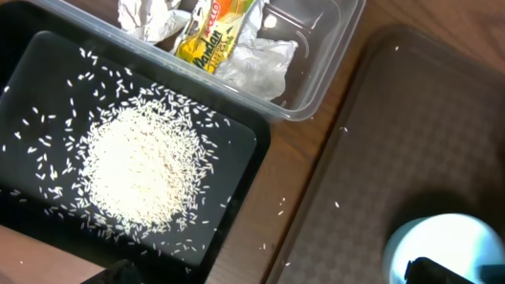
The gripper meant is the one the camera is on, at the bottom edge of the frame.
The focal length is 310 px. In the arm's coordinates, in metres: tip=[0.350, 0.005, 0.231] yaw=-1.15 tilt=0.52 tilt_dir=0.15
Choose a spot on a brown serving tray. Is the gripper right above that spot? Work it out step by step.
Brown serving tray: at (444, 146)
Going straight down, the gripper lands at: (236, 206)
Gap right in the picture ≈ 0.242 m
Gap up in the picture ≈ 0.069 m
Picture right, in the arm's axes = (cos(yaw), sin(yaw)) = (cos(-1.15), sin(-1.15)) = (0.408, -0.913)
Picture up, in the arm's axes = (-sin(yaw), cos(yaw)) = (0.913, 0.408)
Move = gap right × picture right + gap up × picture up = 0.242 × (0.408, -0.913) + 0.069 × (0.913, 0.408) = (0.162, -0.193) m
Target = tip + move = (0.350, 0.005) + (0.162, -0.193) = (0.512, -0.188) m
Length of the move = √(0.162² + (-0.193)²) = 0.252 m
Lined up (within 0.02 m)? 0.252 ≥ 0.02, so no
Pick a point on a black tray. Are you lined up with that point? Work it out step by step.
Black tray: at (25, 58)
Going straight down, the gripper lands at: (236, 206)
Gap right in the picture ≈ -0.213 m
Gap up in the picture ≈ 0.147 m
Picture right, in the arm's axes = (cos(yaw), sin(yaw)) = (cos(-1.15), sin(-1.15)) = (0.408, -0.913)
Picture up, in the arm's axes = (-sin(yaw), cos(yaw)) = (0.913, 0.408)
Move = gap right × picture right + gap up × picture up = -0.213 × (0.408, -0.913) + 0.147 × (0.913, 0.408) = (0.047, 0.254) m
Target = tip + move = (0.350, 0.005) + (0.047, 0.254) = (0.397, 0.259) m
Length of the move = √(0.047² + 0.254²) = 0.258 m
Lined up (within 0.02 m)? 0.258 ≥ 0.02, so no
